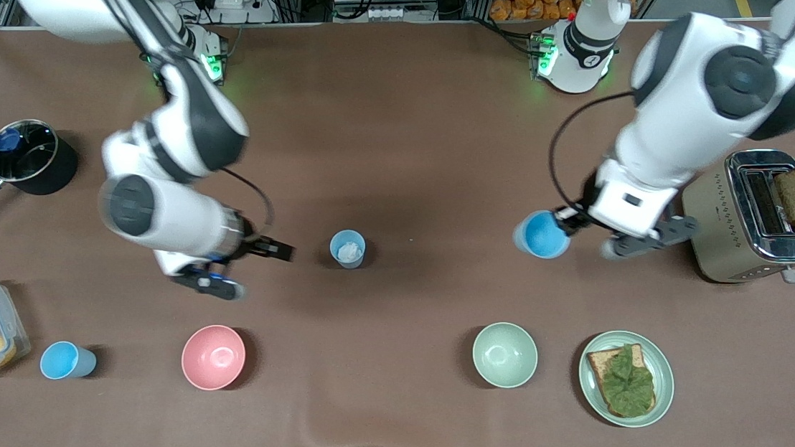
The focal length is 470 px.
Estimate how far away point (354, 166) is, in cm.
119.8
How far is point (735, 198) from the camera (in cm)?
95.6
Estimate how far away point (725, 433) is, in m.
0.960
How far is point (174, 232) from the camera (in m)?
0.593
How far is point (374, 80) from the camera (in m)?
1.277
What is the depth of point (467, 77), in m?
1.282
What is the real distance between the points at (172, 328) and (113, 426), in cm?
22.8
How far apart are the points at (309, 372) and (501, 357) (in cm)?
41.5
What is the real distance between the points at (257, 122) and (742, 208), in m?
1.118
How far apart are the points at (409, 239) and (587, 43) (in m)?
0.623
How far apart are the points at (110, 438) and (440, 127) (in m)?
1.040
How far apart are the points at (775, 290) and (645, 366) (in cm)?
37.7
